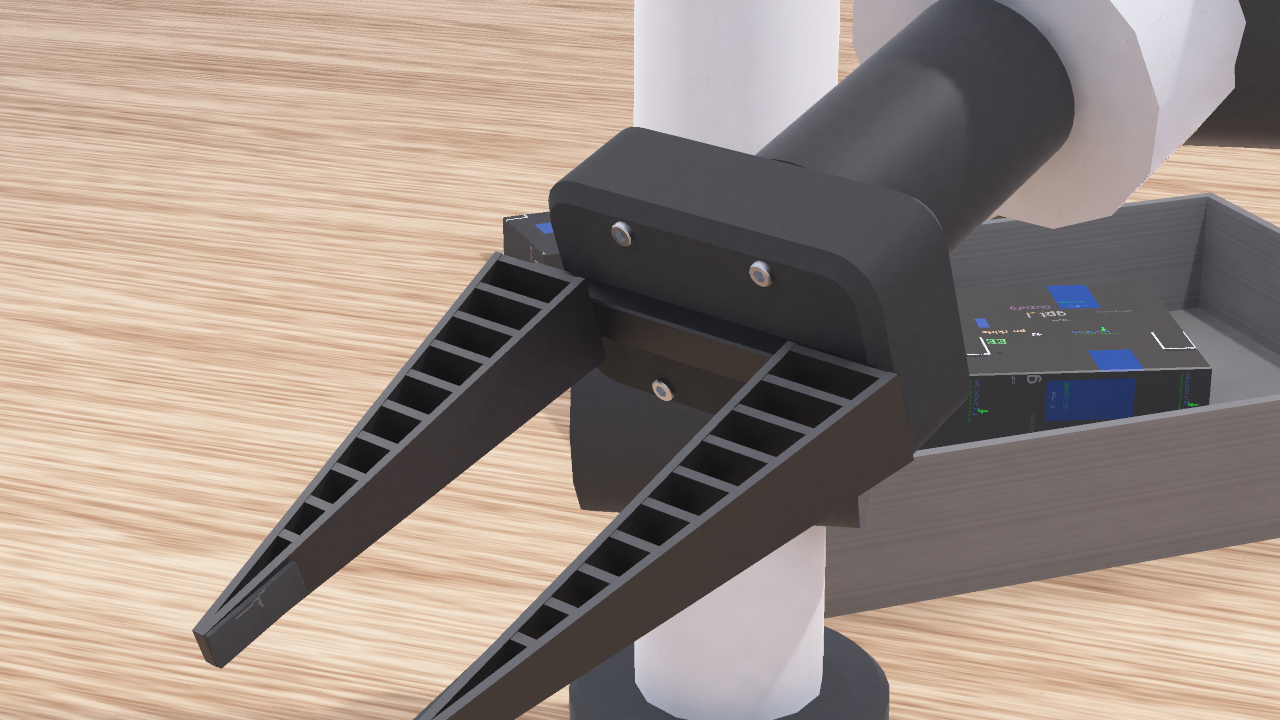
- Please tell me the depth of the spot at column 1058, row 314 as seen from the camera.
- 130.4 cm
- Please tell me the depth of the spot at column 869, row 577 as seen from the camera.
- 111.1 cm
- Please tell me the depth of the spot at column 279, row 634 as seen from the camera.
- 110.0 cm
- Please tell me the depth of the spot at column 140, row 118 as seen from the camera.
- 191.9 cm
- Please tell me the depth of the spot at column 1057, row 549 as seen from the camera.
- 114.2 cm
